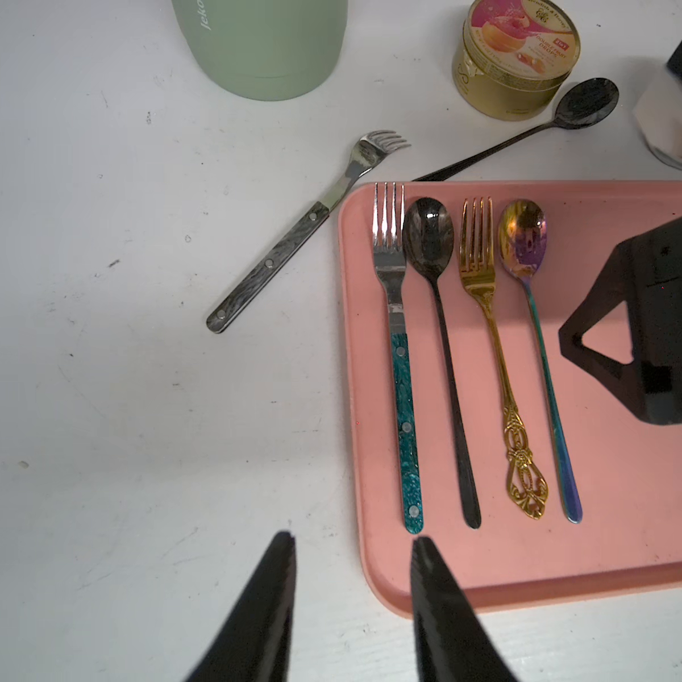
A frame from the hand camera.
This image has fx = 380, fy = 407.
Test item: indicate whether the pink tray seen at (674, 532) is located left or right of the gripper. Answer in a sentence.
I'm going with right.

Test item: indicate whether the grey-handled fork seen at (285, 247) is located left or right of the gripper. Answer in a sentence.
I'm going with left.

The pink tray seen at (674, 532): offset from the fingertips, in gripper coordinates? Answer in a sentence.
It's 205 millimetres right, 130 millimetres down and 103 millimetres forward.

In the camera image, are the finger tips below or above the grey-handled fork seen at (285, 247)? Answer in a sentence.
In the camera image, the finger tips are below the grey-handled fork seen at (285, 247).

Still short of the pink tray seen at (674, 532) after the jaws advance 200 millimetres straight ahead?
No.

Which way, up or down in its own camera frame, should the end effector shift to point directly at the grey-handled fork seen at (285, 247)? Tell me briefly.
Up from the camera's view.

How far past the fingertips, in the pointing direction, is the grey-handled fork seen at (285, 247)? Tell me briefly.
About 203 millimetres along the axis.

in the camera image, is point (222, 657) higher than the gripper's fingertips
No.

